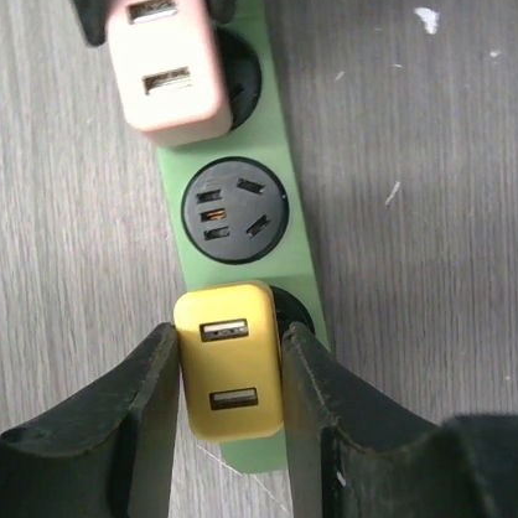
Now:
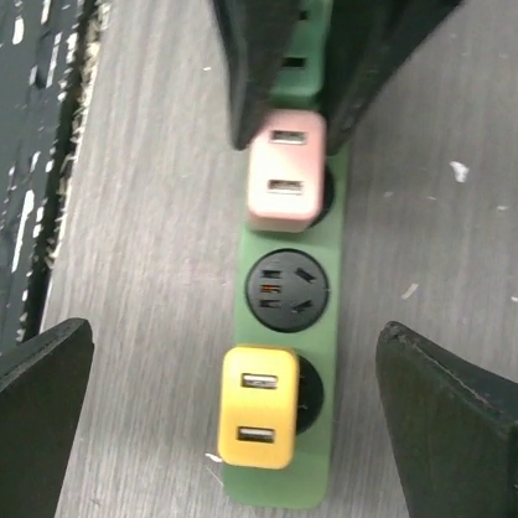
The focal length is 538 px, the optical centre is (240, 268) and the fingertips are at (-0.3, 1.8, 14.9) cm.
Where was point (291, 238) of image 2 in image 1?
[220, 144]
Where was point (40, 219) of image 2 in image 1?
out of view
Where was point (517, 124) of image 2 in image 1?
out of view
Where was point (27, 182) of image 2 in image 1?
out of view
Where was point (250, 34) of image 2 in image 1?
out of view
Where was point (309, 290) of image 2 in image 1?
[261, 203]
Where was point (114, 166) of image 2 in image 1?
[8, 130]
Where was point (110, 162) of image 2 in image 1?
[3, 127]
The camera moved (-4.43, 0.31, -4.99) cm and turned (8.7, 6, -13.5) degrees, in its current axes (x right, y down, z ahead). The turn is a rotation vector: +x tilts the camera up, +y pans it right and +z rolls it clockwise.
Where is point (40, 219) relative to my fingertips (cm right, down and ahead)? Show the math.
In image 1: out of view, so can't triangulate
Depth by eye ≈ 26.9 cm
Right of the camera = (x - centre x) × depth / focal length = (40 - 240) × 26.9 / 538 = -10.0 cm
Down from the camera = (y - centre y) × depth / focal length = (219 - 268) × 26.9 / 538 = -2.4 cm
From the fingertips = (right, down, depth) - fingertips = (-10.0, -2.4, 26.9) - (-0.3, 1.8, 14.9) = (-9.7, -4.2, 12.0) cm
Would the fingertips close on that exact spot? no
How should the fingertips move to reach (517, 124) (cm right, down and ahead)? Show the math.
In image 1: out of view, so can't triangulate
Depth by eye ≈ 26.4 cm
Right of the camera = (x - centre x) × depth / focal length = (517 - 240) × 26.4 / 538 = 13.6 cm
Down from the camera = (y - centre y) × depth / focal length = (124 - 268) × 26.4 / 538 = -7.1 cm
From the fingertips = (right, down, depth) - fingertips = (13.6, -7.1, 26.4) - (-0.3, 1.8, 14.9) = (13.9, -8.9, 11.5) cm
Would the fingertips close on that exact spot? no
